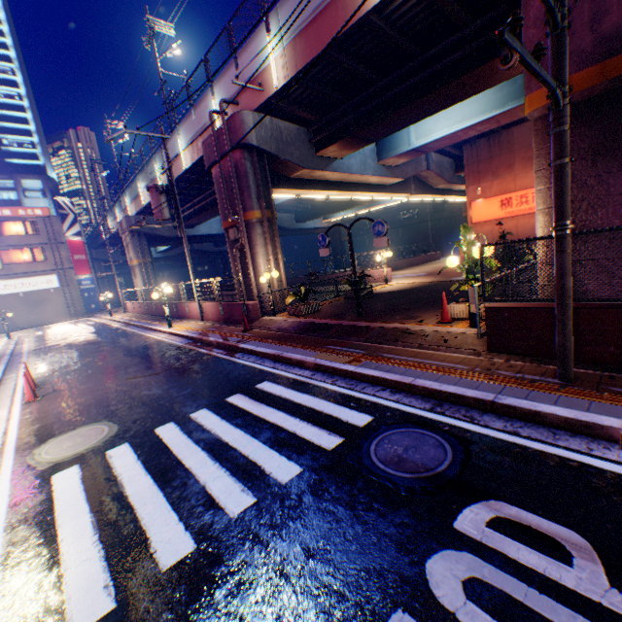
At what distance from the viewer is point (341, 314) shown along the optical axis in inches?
486

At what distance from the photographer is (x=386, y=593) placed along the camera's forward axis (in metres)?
2.48

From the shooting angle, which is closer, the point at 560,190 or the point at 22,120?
the point at 560,190

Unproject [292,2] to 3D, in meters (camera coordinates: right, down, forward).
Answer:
(-0.67, -10.93, 11.02)

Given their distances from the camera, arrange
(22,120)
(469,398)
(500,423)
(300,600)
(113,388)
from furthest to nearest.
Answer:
1. (22,120)
2. (113,388)
3. (469,398)
4. (500,423)
5. (300,600)

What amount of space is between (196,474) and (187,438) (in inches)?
45.4

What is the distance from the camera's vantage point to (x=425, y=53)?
11.4 m

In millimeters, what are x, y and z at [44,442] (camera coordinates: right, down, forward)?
(-5174, 2554, 6031)

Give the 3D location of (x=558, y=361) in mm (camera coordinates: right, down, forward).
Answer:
(3902, 790, 4906)

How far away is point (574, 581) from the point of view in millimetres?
2359

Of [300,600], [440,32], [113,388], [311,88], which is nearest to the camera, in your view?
[300,600]

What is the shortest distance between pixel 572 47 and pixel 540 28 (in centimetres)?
76

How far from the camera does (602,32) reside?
542cm

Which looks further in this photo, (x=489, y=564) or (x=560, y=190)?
(x=560, y=190)

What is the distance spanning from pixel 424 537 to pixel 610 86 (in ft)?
25.9

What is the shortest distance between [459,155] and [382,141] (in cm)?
1059

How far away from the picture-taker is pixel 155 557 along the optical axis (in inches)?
123

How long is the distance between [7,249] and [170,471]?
4260cm

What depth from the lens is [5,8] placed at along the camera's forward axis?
5234 centimetres

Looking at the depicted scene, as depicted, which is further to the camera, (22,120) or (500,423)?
(22,120)

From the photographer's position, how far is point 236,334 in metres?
12.4

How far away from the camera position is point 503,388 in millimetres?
4984

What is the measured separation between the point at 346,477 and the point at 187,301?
55.3 feet
